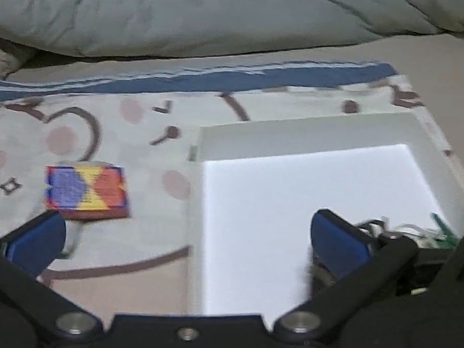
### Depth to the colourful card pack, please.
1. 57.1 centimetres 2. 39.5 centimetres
2

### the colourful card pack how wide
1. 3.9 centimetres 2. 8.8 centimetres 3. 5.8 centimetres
2

